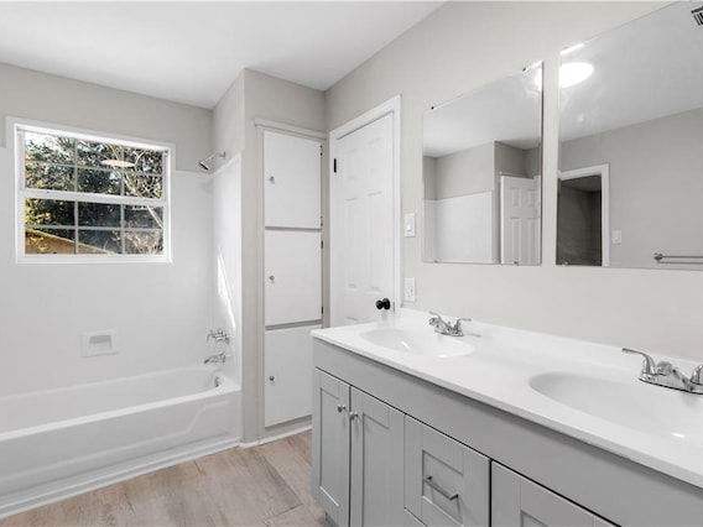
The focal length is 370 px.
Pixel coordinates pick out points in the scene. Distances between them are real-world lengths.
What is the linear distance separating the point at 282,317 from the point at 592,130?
209 cm

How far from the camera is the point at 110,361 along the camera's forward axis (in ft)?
9.27

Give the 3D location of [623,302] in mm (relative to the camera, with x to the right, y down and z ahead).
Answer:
(892, 128, 1201)

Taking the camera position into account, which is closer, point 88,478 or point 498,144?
point 498,144

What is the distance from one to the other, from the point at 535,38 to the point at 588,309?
1.07 metres

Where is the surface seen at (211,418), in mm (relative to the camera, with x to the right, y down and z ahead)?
(-929, 1028, 2436)

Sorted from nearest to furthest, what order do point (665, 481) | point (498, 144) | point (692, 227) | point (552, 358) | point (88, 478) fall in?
point (665, 481) → point (692, 227) → point (552, 358) → point (498, 144) → point (88, 478)

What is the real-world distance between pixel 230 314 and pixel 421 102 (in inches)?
77.2

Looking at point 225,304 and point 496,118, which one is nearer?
point 496,118

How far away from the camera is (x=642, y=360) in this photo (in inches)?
44.6

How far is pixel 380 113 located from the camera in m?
2.25

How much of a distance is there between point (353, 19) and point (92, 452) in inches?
110

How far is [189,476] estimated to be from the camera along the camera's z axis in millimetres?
2157

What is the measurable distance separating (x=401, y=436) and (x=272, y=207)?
1.83m

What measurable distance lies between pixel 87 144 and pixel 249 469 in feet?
8.76

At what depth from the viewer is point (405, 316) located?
2.05m

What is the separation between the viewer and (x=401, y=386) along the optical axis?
1253 millimetres

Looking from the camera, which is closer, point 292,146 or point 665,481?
point 665,481

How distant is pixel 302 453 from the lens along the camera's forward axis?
2.41 meters

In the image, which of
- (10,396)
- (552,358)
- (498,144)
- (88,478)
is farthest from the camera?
(10,396)

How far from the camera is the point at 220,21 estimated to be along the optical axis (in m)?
2.01

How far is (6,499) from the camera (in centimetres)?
187

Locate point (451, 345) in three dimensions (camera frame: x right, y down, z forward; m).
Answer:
(0.44, 0.36, 1.62)
